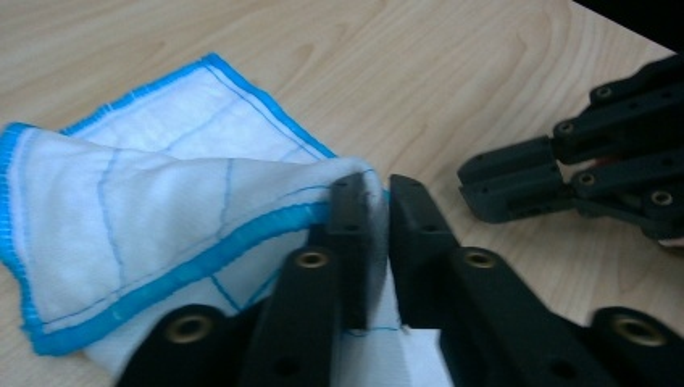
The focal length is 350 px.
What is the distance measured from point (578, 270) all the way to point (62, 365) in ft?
0.731

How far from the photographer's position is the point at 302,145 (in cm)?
18.6

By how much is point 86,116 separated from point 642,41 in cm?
40.5

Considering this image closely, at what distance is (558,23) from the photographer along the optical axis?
28.4cm

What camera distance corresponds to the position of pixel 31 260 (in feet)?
0.447

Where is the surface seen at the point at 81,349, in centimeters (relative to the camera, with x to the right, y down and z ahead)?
(-9.4, 5.7, 12.5)

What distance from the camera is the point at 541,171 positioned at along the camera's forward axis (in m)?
0.141

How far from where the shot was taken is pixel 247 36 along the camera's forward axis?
228 millimetres

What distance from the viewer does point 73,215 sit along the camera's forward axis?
0.449ft

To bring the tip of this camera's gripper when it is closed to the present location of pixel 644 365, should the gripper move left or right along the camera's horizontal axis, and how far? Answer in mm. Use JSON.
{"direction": "right", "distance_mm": 32}

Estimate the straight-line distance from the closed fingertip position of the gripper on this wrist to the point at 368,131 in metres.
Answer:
0.096

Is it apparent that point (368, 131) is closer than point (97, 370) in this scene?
No

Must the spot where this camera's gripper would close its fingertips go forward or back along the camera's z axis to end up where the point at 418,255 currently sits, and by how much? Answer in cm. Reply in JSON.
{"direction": "back", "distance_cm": 3.5}

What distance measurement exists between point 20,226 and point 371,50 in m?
0.210

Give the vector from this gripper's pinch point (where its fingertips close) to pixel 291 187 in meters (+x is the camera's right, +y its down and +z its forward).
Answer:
(-0.027, -0.008, 0.006)

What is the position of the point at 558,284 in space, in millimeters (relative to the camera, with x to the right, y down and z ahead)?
(104, 44, 165)

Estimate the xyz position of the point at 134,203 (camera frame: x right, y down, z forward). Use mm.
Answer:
(-84, 4, 142)

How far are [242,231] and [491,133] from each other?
162mm

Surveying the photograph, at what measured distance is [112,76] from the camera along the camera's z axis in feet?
0.645

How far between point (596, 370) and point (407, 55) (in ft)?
0.737

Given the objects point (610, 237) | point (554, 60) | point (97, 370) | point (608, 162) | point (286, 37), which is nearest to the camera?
point (97, 370)

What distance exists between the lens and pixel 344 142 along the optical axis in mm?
192

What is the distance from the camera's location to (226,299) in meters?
0.126

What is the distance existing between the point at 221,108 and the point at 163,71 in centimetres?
4.7

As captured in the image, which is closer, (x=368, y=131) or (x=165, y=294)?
(x=165, y=294)

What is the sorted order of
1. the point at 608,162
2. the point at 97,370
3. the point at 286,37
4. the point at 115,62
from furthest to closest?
1. the point at 286,37
2. the point at 115,62
3. the point at 608,162
4. the point at 97,370
